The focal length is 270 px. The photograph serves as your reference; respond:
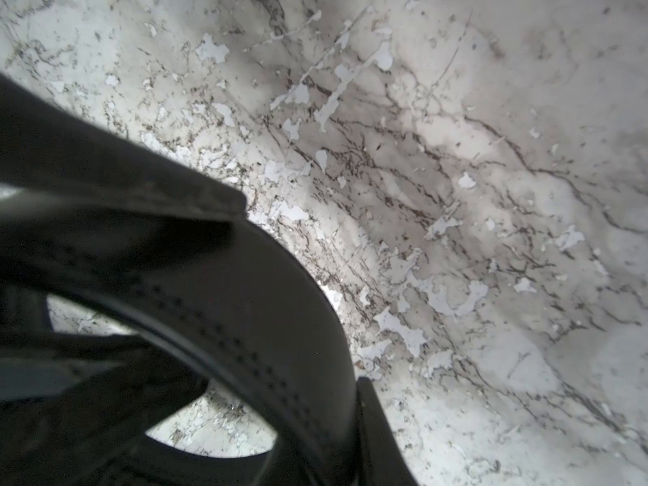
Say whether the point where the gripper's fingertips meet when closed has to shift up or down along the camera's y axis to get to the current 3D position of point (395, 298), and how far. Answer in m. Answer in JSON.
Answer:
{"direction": "up", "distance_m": 0.025}

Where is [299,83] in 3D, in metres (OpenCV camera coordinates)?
(-0.011, -0.069, 0.126)

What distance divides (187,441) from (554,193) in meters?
0.23

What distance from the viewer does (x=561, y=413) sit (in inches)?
4.91

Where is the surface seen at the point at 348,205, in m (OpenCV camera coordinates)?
(0.011, -0.017, 0.129)

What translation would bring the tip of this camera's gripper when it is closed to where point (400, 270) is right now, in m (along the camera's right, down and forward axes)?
(0.035, -0.038, 0.033)

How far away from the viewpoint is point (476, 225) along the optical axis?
0.397 feet

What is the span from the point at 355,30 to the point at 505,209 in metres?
0.10

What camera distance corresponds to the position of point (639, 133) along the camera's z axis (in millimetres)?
107

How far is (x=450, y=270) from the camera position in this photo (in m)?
0.12

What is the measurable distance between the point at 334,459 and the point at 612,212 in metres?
0.14

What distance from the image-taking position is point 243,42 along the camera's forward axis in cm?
12.8

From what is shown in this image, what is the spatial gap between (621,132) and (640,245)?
4.4cm

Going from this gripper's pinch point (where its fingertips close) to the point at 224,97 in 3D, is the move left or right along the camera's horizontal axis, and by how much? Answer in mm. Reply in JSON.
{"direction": "left", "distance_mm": 50}

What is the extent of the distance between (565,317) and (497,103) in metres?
0.09

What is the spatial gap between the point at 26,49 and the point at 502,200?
25.3cm

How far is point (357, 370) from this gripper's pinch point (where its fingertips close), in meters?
0.05

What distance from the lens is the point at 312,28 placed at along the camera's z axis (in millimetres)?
122

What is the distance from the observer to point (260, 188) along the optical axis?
0.443 feet

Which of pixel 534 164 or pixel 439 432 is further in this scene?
pixel 439 432

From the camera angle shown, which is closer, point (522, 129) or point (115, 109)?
point (522, 129)

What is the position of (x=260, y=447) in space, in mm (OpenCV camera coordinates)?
(-36, 107, 154)

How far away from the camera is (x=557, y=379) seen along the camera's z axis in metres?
0.12

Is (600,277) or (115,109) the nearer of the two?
(600,277)

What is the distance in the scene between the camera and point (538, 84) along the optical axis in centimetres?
11.1
